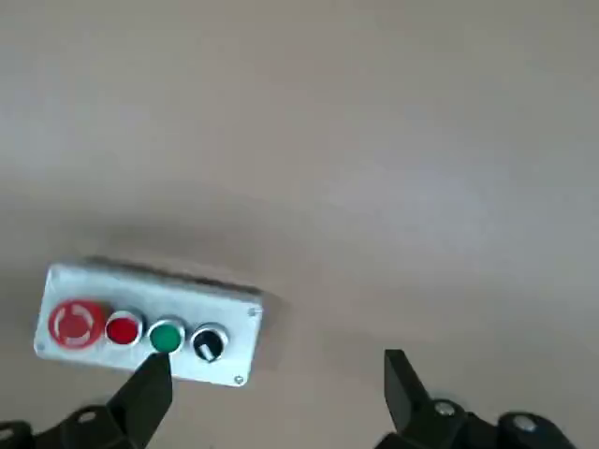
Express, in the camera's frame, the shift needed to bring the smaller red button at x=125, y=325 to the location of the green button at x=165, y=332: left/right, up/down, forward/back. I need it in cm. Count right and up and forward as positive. (2.9, -0.6, 0.2)
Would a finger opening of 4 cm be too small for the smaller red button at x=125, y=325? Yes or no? No.
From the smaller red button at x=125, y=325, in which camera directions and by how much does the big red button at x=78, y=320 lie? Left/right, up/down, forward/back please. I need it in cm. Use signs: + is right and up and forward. (-3.0, 0.6, -1.1)
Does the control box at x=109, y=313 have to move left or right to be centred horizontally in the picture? right
